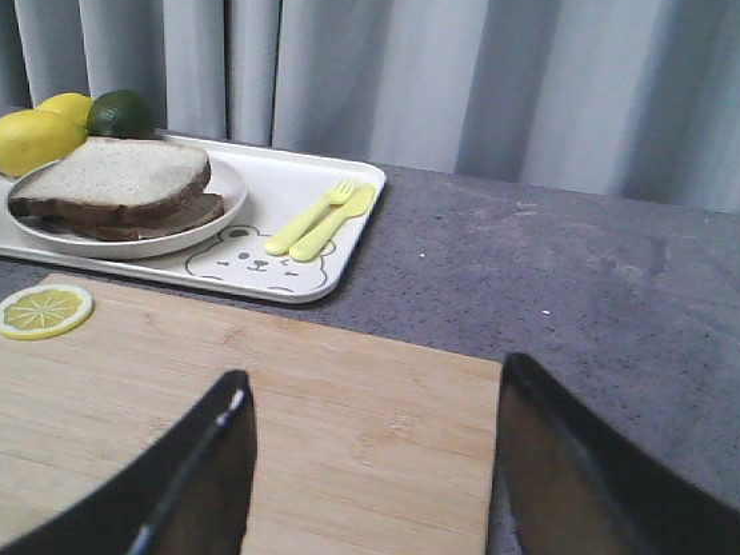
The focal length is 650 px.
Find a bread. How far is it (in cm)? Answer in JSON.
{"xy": [111, 183], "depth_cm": 54.1}
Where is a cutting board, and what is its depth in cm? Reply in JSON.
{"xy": [378, 426], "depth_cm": 36.6}
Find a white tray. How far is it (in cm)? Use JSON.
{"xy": [286, 180], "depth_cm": 68.5}
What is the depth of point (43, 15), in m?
0.80
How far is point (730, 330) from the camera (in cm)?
49.9
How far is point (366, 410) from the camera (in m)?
0.38
